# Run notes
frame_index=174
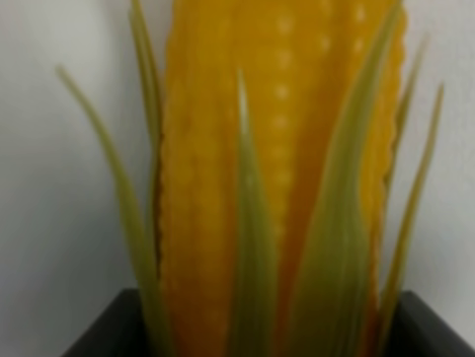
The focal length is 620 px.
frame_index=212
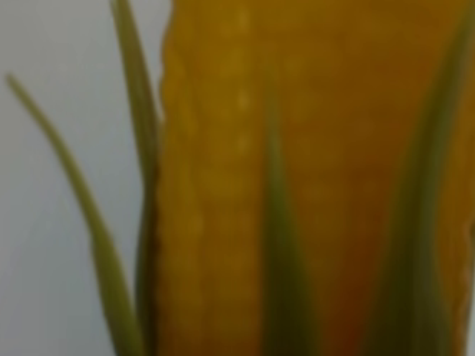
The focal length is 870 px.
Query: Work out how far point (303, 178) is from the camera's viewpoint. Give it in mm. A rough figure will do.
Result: It's roughly 82 mm from the lens.
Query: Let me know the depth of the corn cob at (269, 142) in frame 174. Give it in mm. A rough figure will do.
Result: 90 mm or so.
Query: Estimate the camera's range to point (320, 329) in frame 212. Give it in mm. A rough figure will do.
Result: 85 mm.
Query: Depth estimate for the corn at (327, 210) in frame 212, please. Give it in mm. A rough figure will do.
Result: About 82 mm.
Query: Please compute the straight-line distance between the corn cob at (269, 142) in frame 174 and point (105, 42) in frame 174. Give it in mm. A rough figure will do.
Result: It comes to 44 mm.
